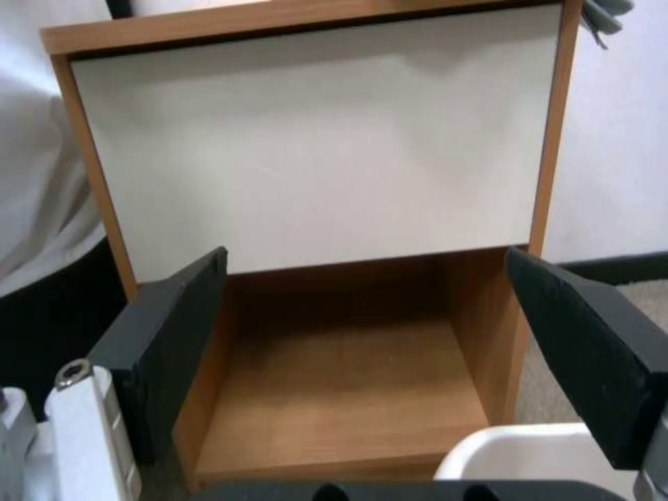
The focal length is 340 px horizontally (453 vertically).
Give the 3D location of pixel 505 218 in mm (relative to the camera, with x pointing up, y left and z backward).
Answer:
(20, -146, -292)

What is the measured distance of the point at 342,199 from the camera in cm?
28.0

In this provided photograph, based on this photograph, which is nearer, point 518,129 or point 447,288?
point 518,129

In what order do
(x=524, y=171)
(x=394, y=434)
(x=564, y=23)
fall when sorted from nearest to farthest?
(x=564, y=23)
(x=524, y=171)
(x=394, y=434)

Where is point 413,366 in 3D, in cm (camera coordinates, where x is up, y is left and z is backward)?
(-12.8, -11.5, -50.1)

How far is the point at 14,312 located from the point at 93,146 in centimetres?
11.9

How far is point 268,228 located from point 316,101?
3.50 inches

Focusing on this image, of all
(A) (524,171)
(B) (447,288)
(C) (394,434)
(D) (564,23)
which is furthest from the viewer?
(B) (447,288)

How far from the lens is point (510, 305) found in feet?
1.15

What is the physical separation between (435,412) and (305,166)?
1.021ft

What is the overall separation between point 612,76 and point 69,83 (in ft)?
2.40

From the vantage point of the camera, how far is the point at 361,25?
9.21 inches

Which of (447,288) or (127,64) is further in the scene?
(447,288)

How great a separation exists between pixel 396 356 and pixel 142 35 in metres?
0.43

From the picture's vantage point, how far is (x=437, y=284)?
620 mm

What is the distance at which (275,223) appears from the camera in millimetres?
287

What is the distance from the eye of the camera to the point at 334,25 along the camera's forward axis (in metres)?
0.23

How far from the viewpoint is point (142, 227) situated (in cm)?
28.7

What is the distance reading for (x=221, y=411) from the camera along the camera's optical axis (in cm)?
47.7

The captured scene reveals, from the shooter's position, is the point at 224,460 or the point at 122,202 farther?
the point at 224,460

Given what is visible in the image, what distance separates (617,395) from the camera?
2.91 inches

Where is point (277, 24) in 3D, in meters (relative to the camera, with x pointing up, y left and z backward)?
(0.110, 0.038, -0.221)

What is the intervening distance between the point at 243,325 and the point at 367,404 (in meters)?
0.26
